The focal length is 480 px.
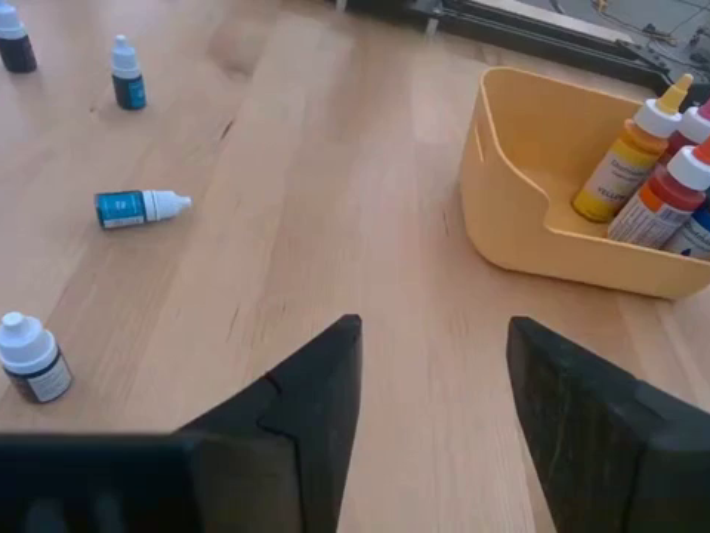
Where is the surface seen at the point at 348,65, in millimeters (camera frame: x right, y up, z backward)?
(-5, 186, -447)

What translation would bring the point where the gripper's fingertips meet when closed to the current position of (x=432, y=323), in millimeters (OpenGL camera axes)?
(24, -13, -159)

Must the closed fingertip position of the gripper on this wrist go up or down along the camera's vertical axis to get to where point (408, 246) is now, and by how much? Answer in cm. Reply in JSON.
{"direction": "up", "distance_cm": 3.1}

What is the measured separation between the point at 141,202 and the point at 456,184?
21.3 centimetres

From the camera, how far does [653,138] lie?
30.3cm

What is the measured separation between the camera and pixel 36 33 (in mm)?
378

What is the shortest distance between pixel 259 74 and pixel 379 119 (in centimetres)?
10.6

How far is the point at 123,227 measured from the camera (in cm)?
27.0

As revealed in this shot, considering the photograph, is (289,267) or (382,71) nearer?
(289,267)

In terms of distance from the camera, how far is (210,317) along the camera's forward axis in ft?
0.80

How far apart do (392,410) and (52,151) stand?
25.0 centimetres

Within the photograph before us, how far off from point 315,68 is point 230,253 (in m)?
0.23

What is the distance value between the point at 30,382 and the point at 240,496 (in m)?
0.19

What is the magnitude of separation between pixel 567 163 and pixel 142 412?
1.117ft

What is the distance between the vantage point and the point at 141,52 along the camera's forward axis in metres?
0.39

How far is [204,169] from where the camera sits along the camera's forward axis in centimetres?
31.3

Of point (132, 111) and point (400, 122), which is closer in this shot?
point (132, 111)

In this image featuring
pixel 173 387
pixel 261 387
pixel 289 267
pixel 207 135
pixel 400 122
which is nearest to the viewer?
pixel 261 387

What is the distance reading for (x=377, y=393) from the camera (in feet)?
0.76

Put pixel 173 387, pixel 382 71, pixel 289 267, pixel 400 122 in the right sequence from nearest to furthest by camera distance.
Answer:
1. pixel 173 387
2. pixel 289 267
3. pixel 400 122
4. pixel 382 71

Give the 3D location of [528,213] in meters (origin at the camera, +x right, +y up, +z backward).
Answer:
(0.097, 0.029, -0.261)

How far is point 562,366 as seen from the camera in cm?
7.9

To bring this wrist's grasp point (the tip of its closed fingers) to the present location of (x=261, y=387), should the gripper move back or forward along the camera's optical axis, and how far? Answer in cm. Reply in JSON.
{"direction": "back", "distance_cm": 3.7}

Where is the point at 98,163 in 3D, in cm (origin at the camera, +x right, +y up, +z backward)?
(-15.3, 6.2, -29.9)

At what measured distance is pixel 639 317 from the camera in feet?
0.99

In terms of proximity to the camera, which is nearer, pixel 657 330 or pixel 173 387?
pixel 173 387

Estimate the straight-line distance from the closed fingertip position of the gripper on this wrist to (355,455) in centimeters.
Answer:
12.2
